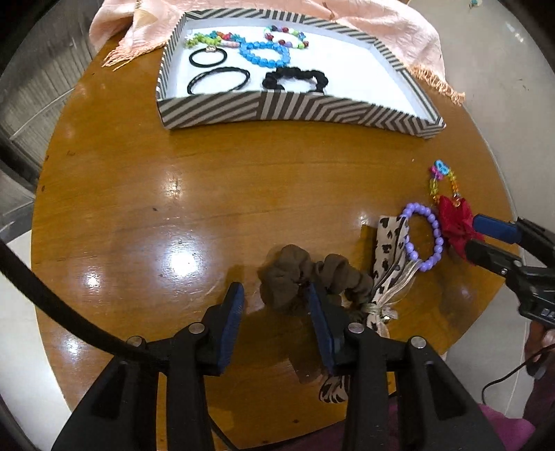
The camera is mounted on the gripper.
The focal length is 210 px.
Prompt: i need the depth for the spot at (x=266, y=233)
A rough figure will do.
Response: Along the camera's viewing axis, the spot at (x=266, y=233) is 0.15 m out.

Prompt: What distance is the spot at (x=212, y=143) from the camera at? A rough figure will do.
Response: The spot at (x=212, y=143) has a depth from the camera of 0.15 m.

Prompt: What is the distance between the camera and the spot at (x=348, y=62)? A rough figure will do.
Response: Along the camera's viewing axis, the spot at (x=348, y=62) is 0.23 m out.

Prompt: which one closer to camera, the spot at (x=243, y=314) or the spot at (x=372, y=170)?
Response: Between the spot at (x=372, y=170) and the spot at (x=243, y=314), the nearer to the camera turns out to be the spot at (x=243, y=314).

